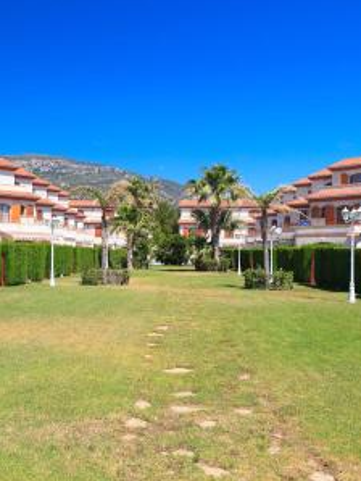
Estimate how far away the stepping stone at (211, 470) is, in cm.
520.7
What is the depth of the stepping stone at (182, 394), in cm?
803.1
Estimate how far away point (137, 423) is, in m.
6.629
